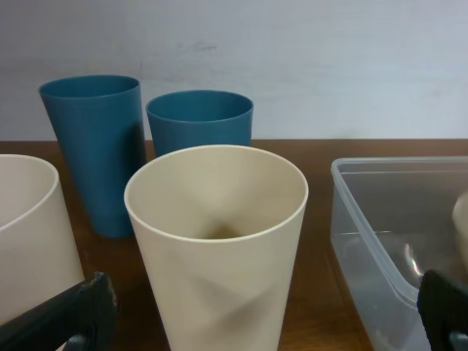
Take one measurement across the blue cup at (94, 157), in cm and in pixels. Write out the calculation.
Physical size ≈ 17.8 cm
Endpoints: (88, 76), (101, 235)
Size in the image = sqrt((101 - 88)^2 + (235 - 76)^2) = 160 px
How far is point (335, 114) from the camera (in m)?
0.64
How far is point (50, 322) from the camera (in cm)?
6.7
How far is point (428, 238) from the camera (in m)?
0.39
